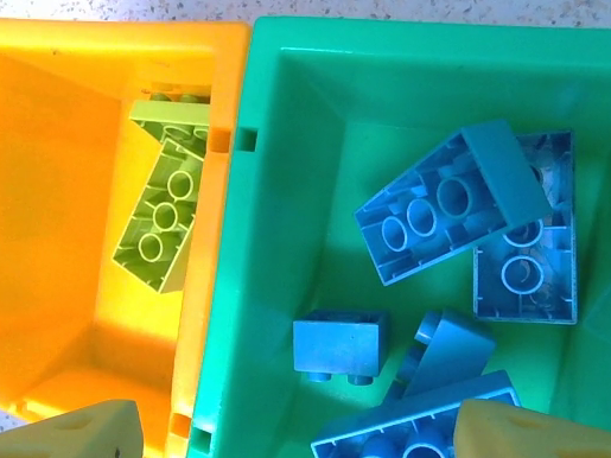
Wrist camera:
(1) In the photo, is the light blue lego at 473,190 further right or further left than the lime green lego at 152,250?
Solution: Right.
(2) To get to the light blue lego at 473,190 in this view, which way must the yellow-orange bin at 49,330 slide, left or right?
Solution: Right.
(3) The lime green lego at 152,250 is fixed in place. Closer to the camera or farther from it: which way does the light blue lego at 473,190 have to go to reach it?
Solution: Farther.
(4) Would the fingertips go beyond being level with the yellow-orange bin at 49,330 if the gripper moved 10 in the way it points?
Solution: Yes.
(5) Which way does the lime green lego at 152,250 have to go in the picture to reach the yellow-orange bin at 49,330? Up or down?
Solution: Down.
